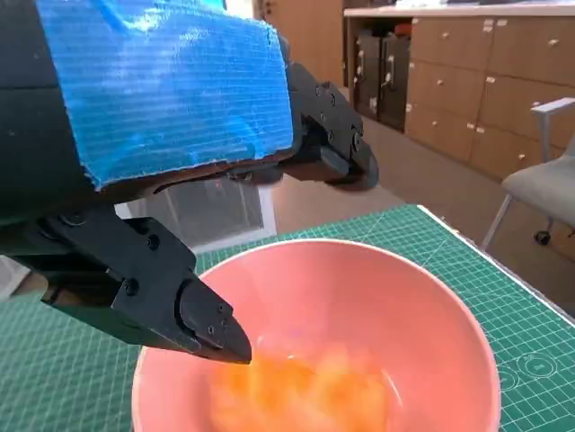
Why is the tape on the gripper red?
The tape on the gripper is blue, not red.

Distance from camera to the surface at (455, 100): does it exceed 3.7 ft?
yes

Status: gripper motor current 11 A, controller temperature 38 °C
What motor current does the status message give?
11 A

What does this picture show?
A black robotic gripper with blue tape on it is held over a pink bowl containing something blurry and orange, on a green cutting mat.

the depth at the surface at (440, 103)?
about 8.0 ft

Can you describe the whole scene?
A black gripper partly covered in blue tape reaches in from the left above a pink bowl with a blurred orange item inside. The bowl sits on a green mat marked with a white grid. Behind it are wooden drawers, a grey chair and a carpeted floor.

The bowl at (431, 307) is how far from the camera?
about 0.8 ft

